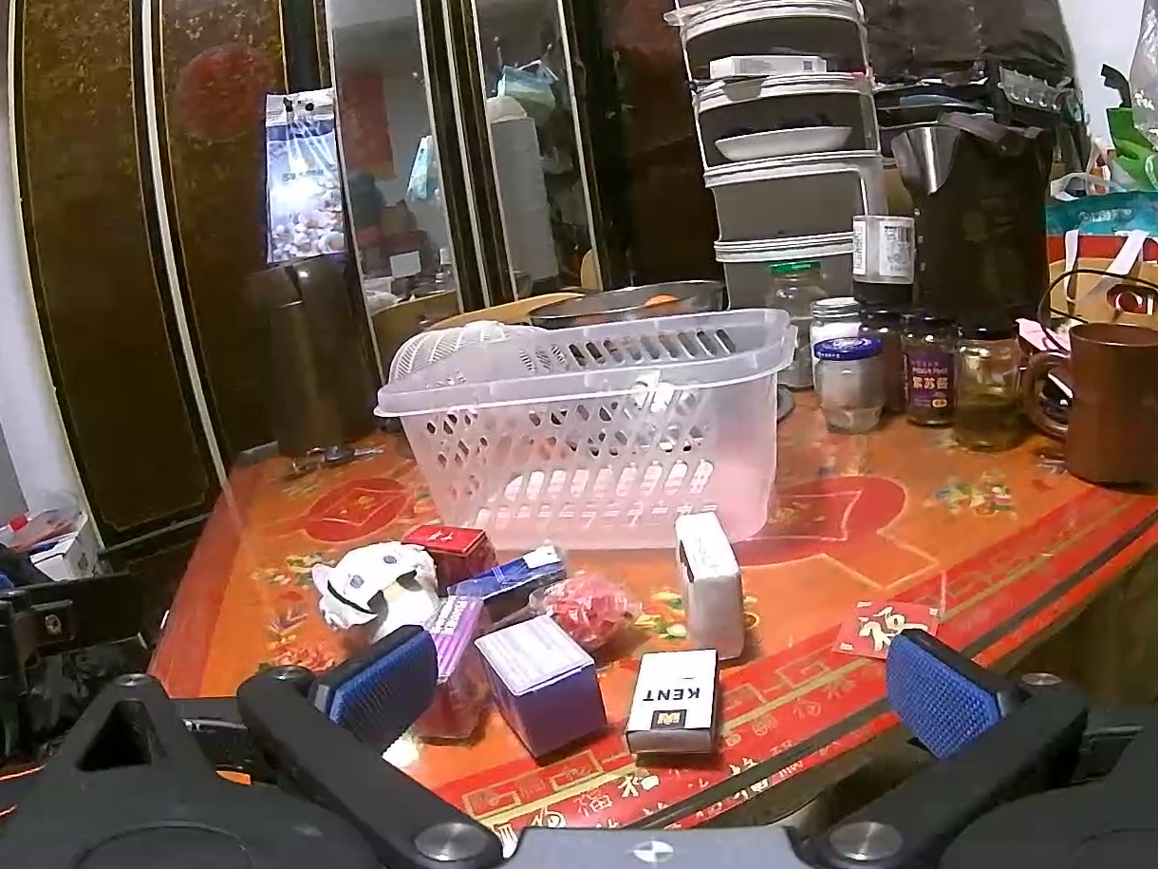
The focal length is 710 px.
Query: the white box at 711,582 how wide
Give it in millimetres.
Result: Approximately 28 mm
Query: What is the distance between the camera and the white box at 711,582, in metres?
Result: Approximately 0.332 m
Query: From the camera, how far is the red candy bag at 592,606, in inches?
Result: Approximately 14.2 in
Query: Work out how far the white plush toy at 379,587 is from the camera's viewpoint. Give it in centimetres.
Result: Approximately 36.7 cm
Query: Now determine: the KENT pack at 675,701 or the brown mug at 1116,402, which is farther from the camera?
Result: The brown mug
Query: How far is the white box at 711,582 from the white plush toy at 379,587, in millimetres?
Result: Approximately 185 mm
